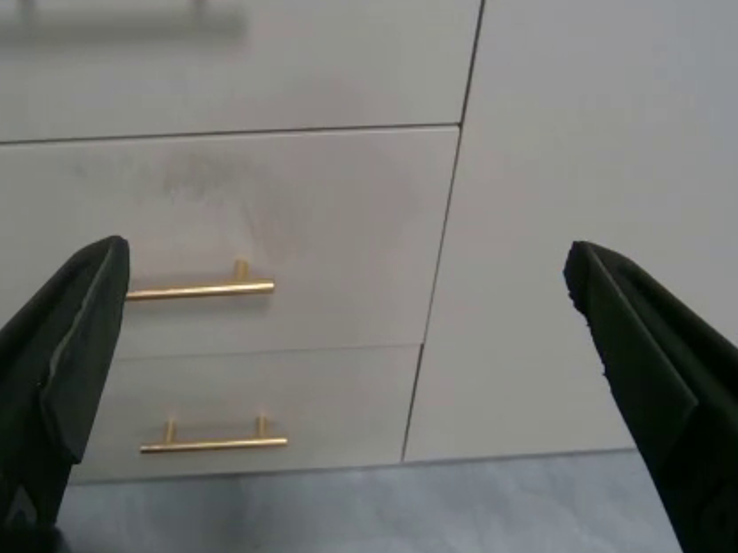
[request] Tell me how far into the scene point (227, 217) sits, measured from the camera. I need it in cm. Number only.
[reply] 43.8
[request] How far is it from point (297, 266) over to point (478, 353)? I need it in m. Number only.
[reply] 0.239
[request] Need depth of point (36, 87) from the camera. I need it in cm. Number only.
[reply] 34.0
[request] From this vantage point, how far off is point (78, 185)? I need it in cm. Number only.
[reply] 39.4
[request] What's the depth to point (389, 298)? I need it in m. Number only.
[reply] 0.534
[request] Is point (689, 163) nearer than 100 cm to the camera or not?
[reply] Yes.
